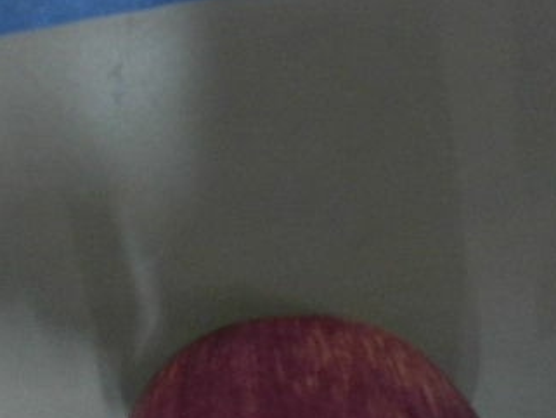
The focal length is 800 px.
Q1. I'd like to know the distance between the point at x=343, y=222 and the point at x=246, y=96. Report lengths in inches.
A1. 1.2

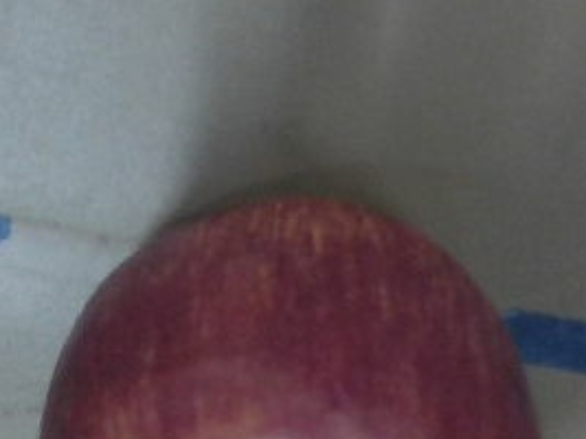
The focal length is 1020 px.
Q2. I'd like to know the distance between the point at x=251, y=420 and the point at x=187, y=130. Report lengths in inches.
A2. 2.5

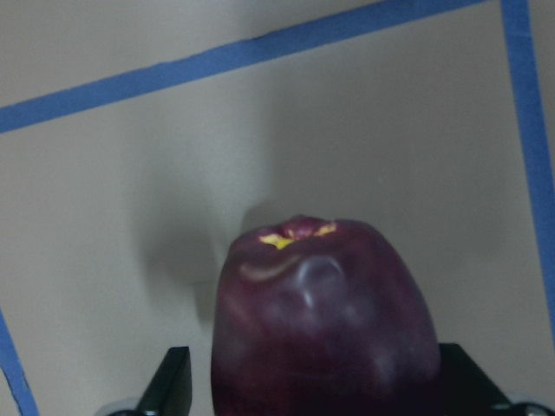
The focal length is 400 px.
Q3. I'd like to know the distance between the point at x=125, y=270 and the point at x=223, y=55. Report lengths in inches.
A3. 3.7

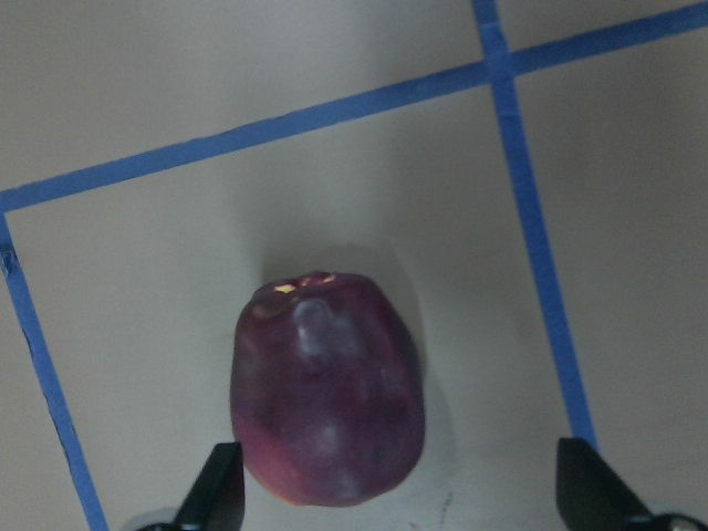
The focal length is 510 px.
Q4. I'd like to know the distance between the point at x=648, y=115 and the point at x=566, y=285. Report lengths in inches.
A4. 3.1

